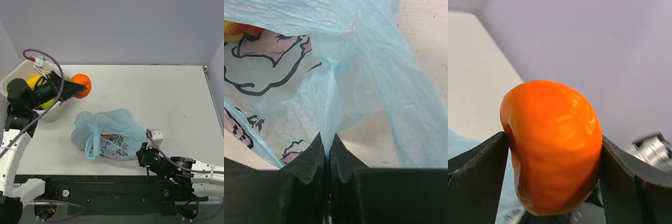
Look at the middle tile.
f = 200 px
[request] Can you tell how far pixel (305, 61) is from the camera? Round it. Spell it out.
[reply] Twenty-five centimetres
[request] Can you tell how far pixel (300, 40) is from the camera? Round it. Spell it out.
[reply] Twenty-five centimetres
[request] Can you tell how far pixel (443, 38) is from the camera? Round it. Spell it out.
[reply] Twenty-one centimetres
[request] Can you tell how far the light-blue plastic bag @ (274, 79) is from the camera? Round it. Spell it out.
[reply] Twenty-six centimetres
[request] Can you tell how far pixel (298, 84) is from the camera? Round it. Spell it out.
[reply] Twenty-five centimetres
[request] Can you tell how far pixel (362, 99) is from the camera? Round it. Spell it out.
[reply] Twenty-one centimetres
